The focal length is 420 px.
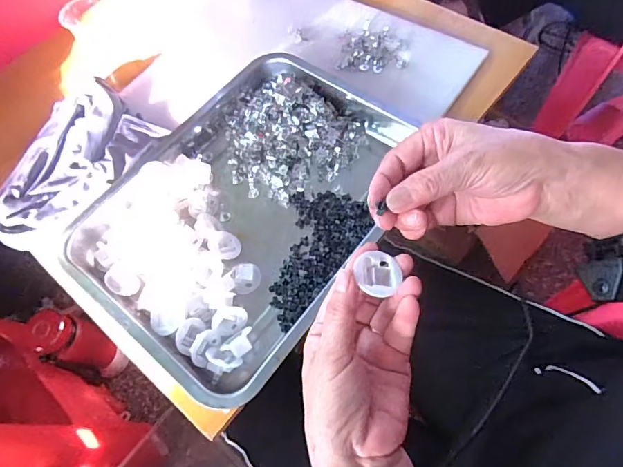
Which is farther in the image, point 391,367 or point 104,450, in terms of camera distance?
point 104,450

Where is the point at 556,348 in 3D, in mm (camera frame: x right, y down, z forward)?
(256, 120, 438)

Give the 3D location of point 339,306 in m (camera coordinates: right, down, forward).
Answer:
(0.019, 0.048, 0.278)

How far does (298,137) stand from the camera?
0.501m

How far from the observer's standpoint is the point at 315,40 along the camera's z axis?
1.940 feet

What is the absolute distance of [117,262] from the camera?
1.500 feet

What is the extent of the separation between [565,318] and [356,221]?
0.262 metres

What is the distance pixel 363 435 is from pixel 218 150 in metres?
0.380

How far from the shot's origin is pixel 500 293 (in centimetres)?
52.1

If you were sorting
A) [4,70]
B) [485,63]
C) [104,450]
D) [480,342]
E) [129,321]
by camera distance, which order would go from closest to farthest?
[129,321] → [480,342] → [485,63] → [4,70] → [104,450]

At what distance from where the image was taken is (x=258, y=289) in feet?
1.445

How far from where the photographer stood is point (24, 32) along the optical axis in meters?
0.626

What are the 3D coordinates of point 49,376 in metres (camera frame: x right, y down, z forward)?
(-0.503, 0.275, 0.803)

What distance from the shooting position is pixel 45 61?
626mm

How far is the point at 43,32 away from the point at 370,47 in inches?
19.63

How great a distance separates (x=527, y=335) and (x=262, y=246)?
0.308 meters

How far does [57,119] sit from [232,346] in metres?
0.399

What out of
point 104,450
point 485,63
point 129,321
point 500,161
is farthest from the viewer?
point 104,450

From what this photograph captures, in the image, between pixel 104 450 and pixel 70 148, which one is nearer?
pixel 70 148

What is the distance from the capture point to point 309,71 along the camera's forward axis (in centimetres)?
52.3

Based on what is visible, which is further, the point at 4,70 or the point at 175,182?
the point at 4,70

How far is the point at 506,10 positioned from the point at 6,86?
1093 millimetres

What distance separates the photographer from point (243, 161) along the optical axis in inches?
20.16
